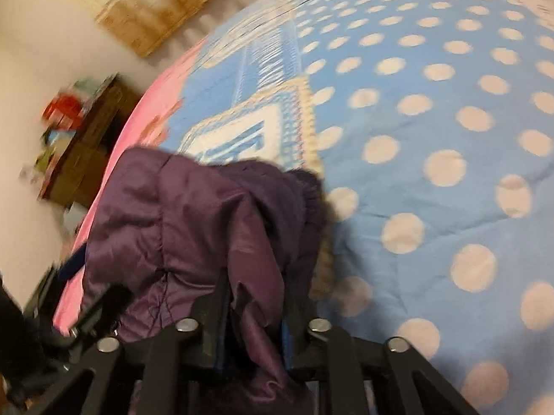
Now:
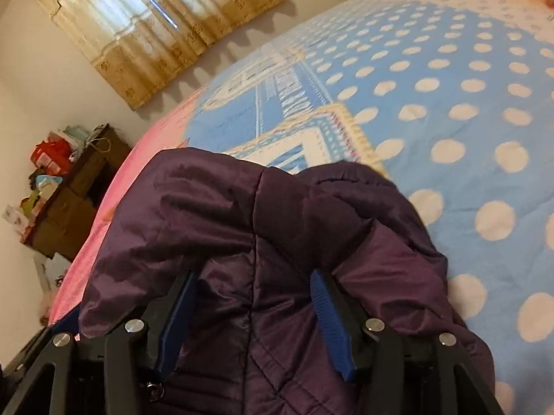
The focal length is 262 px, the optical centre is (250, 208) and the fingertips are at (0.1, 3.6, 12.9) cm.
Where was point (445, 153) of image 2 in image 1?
[377, 151]
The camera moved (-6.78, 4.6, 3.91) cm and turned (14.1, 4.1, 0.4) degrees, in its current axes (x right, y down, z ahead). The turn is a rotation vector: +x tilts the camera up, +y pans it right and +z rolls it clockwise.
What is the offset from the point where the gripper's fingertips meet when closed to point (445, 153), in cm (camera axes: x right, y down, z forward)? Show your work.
Match in image 1: (377, 151)
Lens distortion: too large to triangulate
Depth ≈ 16.5 cm
Right of the camera ≈ 15.7 cm
Down from the camera ≈ -4.4 cm
Offset = (right, down, depth) − fingertips = (15.7, -4.4, 16.5) − (0.1, 3.6, 12.9) = (15.6, -8.0, 3.6) cm
Would the fingertips close on that exact spot? no
